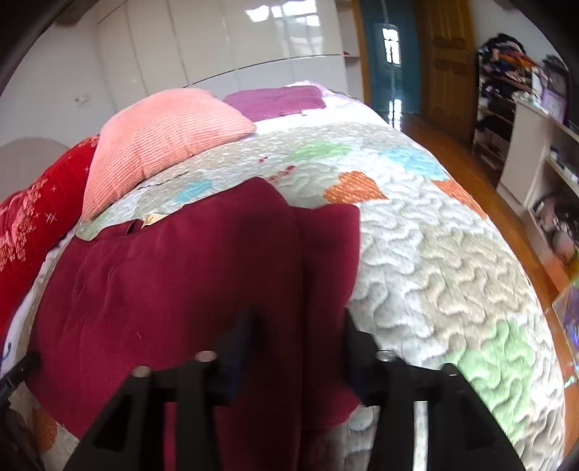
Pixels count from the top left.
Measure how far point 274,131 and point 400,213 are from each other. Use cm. 34 centimetres
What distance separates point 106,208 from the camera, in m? 0.34 metres
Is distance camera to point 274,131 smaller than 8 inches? no
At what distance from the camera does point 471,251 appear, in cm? 14 centimetres
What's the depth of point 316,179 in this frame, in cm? 23 centimetres
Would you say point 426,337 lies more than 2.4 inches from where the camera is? yes
